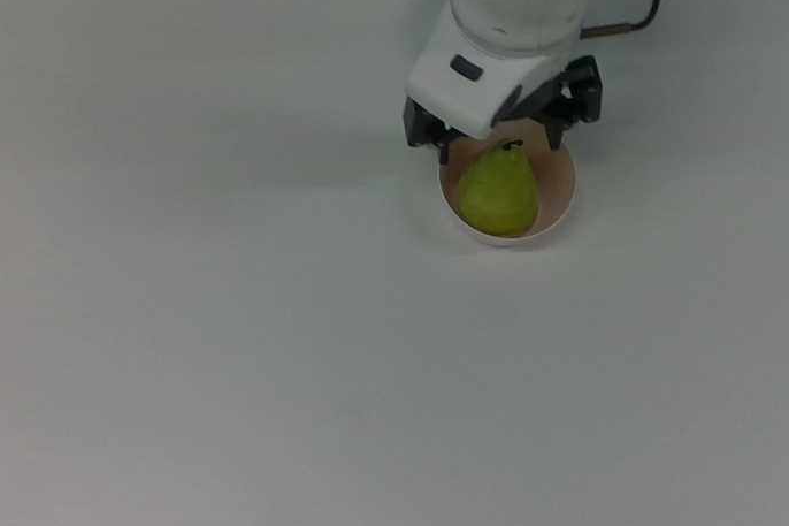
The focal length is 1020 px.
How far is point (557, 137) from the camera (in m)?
0.826
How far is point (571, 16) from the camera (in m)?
0.624
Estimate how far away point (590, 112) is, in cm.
79.1
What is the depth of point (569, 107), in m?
0.804
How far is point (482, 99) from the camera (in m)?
0.639
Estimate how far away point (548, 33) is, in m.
0.624
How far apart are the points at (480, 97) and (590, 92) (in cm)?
15.4
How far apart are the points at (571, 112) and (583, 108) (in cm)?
1.9
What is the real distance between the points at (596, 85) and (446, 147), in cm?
13.0
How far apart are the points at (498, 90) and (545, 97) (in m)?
0.086
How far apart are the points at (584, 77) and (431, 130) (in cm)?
12.4
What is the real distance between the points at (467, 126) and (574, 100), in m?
0.190
